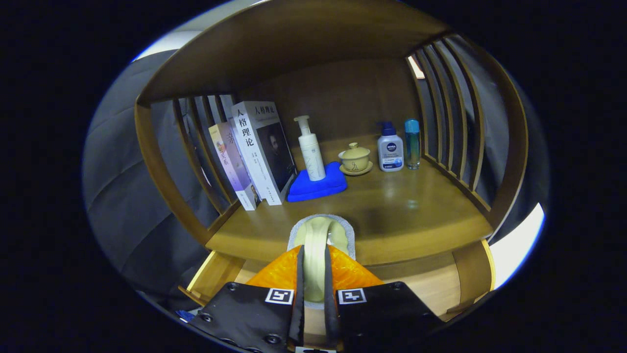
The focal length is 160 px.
the worktop seen at column 416, row 215 distance from viewpoint: 22.2 centimeters
the surface at column 282, row 116 distance from viewpoint: 42.9 centimeters
the surface at column 349, row 126 behind the surface at column 386, row 188 (depth): 9.8 centimeters
depth of the surface at column 288, row 233: 26.3 centimeters
